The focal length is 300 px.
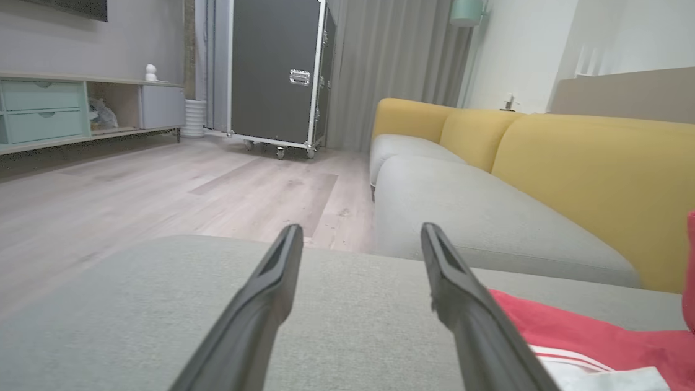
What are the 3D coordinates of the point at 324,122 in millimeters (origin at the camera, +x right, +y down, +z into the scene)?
(-244, -793, 3342)

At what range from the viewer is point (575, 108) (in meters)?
1.490

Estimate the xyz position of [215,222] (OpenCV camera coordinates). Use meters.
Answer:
(-0.570, 0.116, 1.319)

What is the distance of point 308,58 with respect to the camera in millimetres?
2422

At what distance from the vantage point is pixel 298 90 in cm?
249.2

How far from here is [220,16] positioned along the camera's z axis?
3315mm

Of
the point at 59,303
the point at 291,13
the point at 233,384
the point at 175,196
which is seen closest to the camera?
the point at 233,384

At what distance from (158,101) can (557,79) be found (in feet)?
8.881

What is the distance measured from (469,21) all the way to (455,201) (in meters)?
2.759

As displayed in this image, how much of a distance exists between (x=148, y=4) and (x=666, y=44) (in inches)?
136.78

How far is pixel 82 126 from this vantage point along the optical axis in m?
1.749

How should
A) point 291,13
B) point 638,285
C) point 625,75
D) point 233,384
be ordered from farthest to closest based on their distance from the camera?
1. point 291,13
2. point 625,75
3. point 638,285
4. point 233,384

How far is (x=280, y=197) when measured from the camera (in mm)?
1727

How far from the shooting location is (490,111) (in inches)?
74.25

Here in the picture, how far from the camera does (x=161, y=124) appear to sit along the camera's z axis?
2415mm

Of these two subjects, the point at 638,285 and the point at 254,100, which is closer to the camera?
the point at 638,285

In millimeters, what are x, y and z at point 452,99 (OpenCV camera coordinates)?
(1222, -1118, 3517)

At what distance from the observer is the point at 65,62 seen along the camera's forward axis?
193.9cm

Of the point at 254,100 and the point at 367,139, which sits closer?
the point at 254,100

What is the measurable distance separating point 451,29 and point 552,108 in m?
2.101

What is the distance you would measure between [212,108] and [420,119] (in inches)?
95.83

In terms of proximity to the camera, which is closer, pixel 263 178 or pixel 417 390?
pixel 417 390

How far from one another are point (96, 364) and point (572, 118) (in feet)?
4.777
